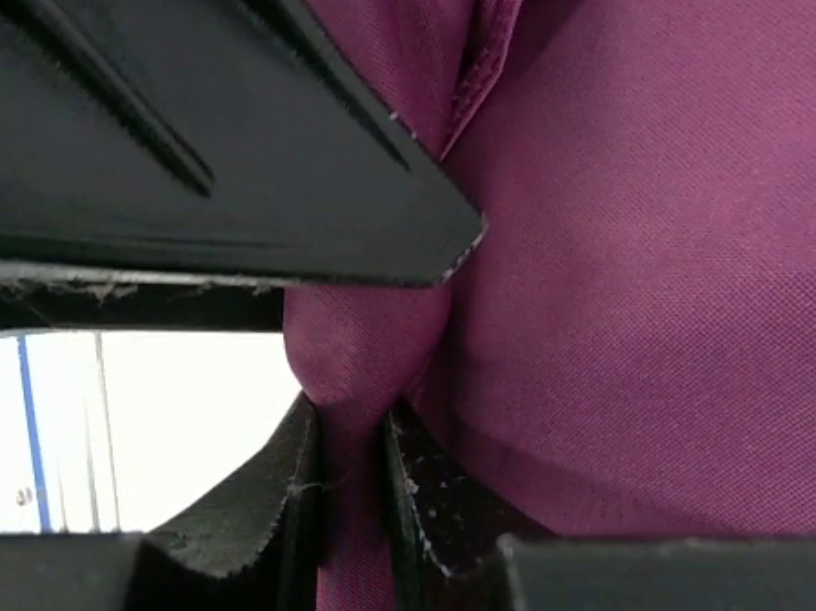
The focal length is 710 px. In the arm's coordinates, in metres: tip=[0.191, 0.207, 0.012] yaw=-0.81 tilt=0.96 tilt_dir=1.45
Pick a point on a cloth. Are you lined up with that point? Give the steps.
Cloth: at (678, 79)
Going straight down, the gripper lands at: (382, 405)
Gap right in the image ≈ 0.060 m
Gap up in the image ≈ 0.063 m
Image right, in the arm's axes = (cos(yaw), sin(yaw)) = (cos(-0.81), sin(-0.81)) = (0.689, -0.724)
Image up, in the arm's axes = (-sin(yaw), cos(yaw)) = (0.724, 0.689)
Move = gap right × image right + gap up × image up = 0.060 × (0.689, -0.724) + 0.063 × (0.724, 0.689) = (0.087, 0.000) m
Goal = tip + move = (0.191, 0.207) + (0.087, 0.000) = (0.278, 0.207) m
Distance to move = √(0.087² + 0.000²) = 0.087 m
Lined up (within 0.02 m)? 0.087 ≥ 0.02, so no
